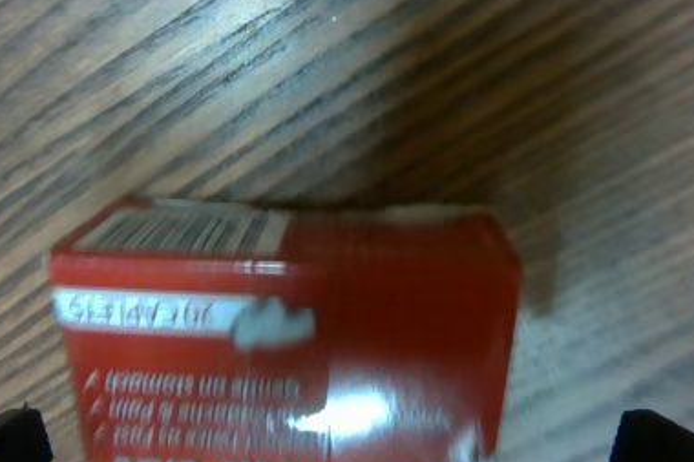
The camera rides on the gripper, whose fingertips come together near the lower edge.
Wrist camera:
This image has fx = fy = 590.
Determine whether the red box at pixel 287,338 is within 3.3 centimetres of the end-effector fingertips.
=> Yep.
